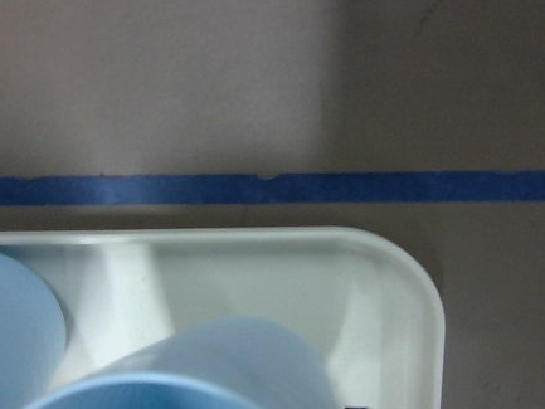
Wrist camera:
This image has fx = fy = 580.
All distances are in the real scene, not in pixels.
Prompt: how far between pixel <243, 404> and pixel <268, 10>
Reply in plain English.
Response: Taking depth into account, pixel <243, 404> and pixel <268, 10> are 4.3 in apart.

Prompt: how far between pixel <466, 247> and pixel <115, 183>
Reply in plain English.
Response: Taking depth into account, pixel <466, 247> and pixel <115, 183> are 4.5 in apart.

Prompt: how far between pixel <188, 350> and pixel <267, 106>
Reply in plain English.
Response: Taking depth into account, pixel <188, 350> and pixel <267, 106> are 3.0 in apart.

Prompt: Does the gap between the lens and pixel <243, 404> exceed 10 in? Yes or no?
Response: no

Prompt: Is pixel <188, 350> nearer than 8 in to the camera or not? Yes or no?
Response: yes

